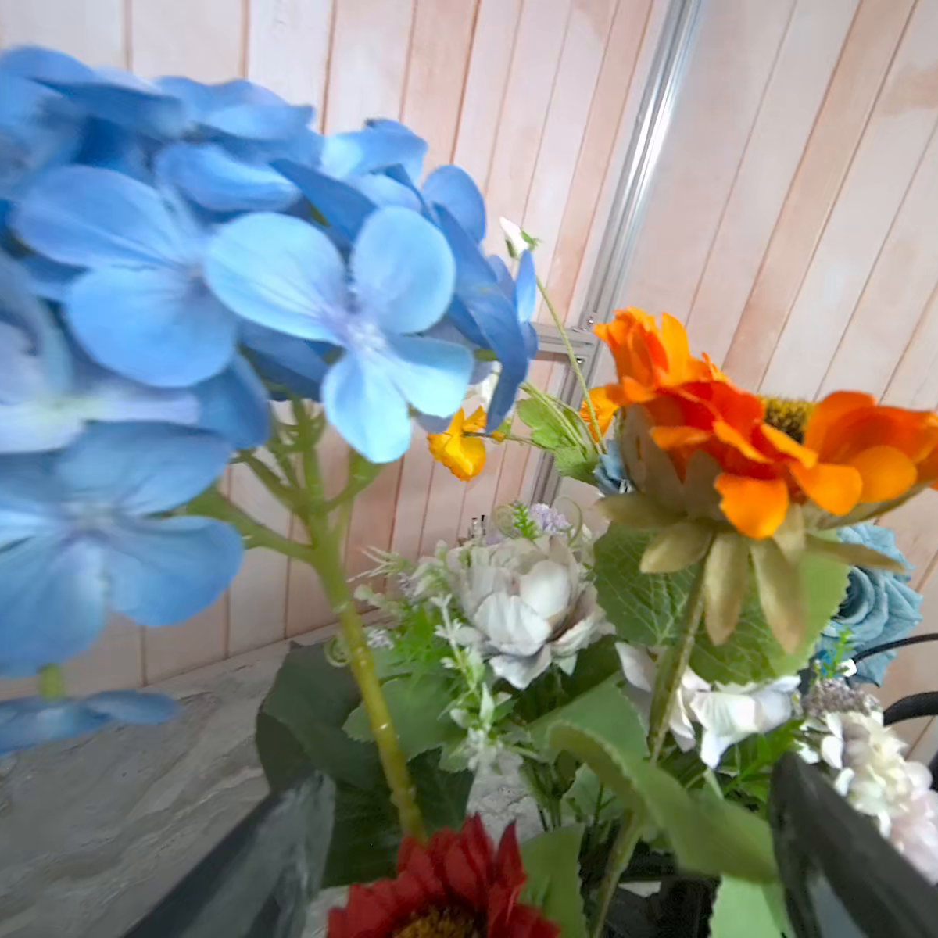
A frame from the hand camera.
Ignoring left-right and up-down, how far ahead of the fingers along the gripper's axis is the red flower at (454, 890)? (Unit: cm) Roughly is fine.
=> 3 centimetres
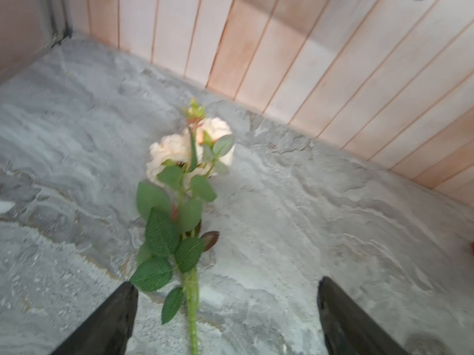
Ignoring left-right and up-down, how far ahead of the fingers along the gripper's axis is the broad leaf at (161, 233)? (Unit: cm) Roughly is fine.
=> 13 centimetres
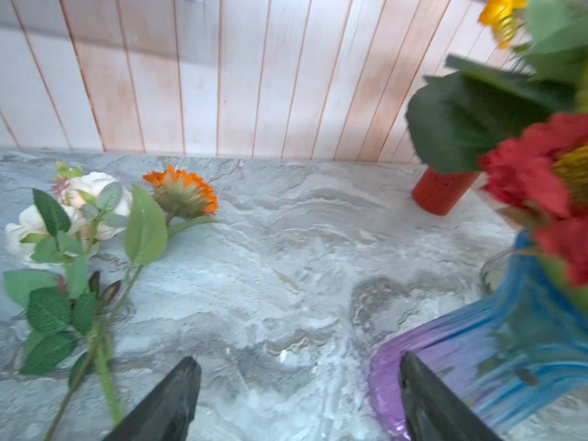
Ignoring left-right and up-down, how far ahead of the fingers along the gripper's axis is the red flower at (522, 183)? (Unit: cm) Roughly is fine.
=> 3 centimetres
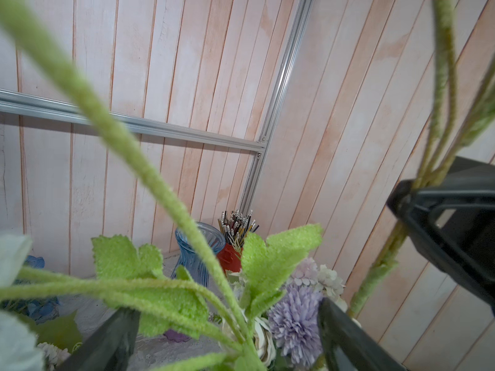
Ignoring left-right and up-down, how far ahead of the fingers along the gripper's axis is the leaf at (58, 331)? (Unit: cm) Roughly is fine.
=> 16 centimetres
